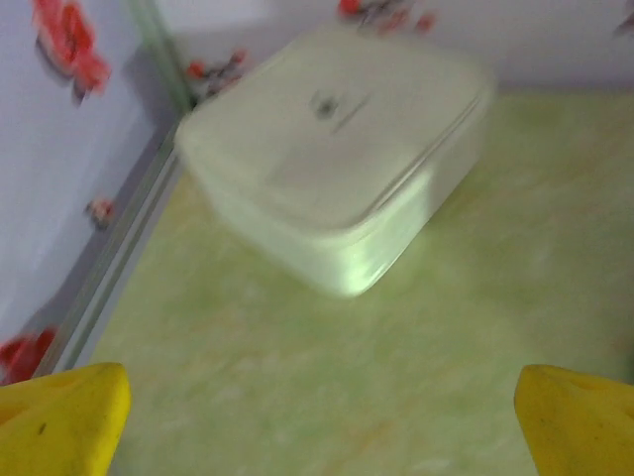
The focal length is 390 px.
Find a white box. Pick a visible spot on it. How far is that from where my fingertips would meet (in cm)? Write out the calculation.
Where the fingertips would meet: pixel (321, 359), depth ≈ 9.5 cm
White box: pixel (338, 149), depth ≈ 33.2 cm
Ahead = object depth - fingertip depth = 33.2 - 9.5 = 23.7 cm
Right of the fingertips ≈ 1.7 cm
Down from the fingertips ≈ -10.5 cm
Distance = √(ahead² + right² + down²) = √(23.7² + 1.7² + (-10.5)²) = 26.0 cm
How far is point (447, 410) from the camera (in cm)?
28.8
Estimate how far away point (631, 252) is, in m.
0.342
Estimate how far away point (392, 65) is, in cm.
39.0
